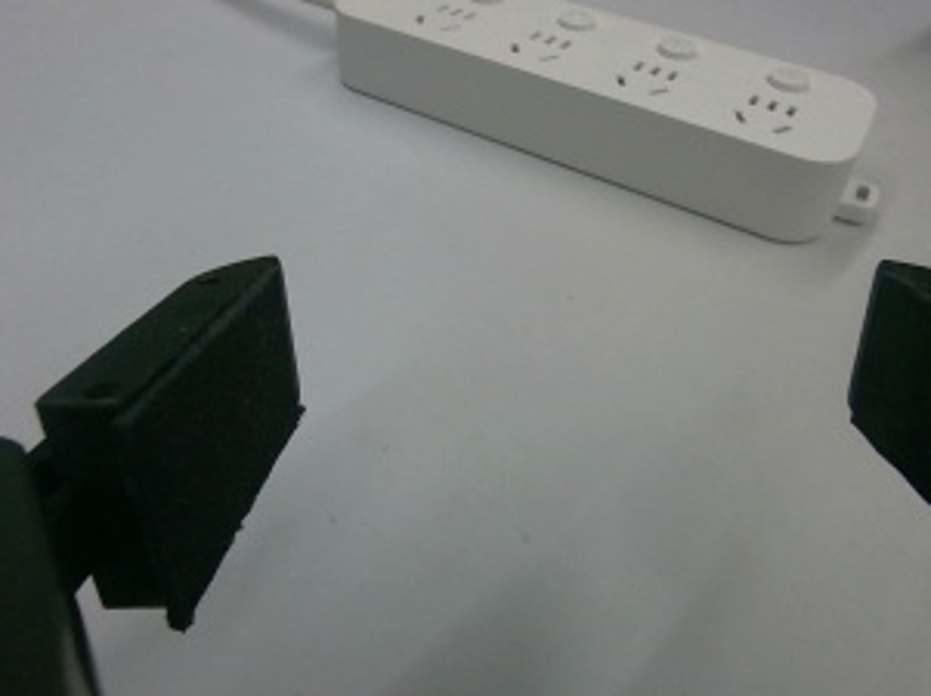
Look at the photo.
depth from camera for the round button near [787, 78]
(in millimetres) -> Somewhere near 235 mm.
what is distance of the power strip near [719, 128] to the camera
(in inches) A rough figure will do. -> Roughly 8 in.
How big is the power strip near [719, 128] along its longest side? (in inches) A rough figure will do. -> Around 8 in long.
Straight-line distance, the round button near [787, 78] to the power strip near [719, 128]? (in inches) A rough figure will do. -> Straight line: 2 in.
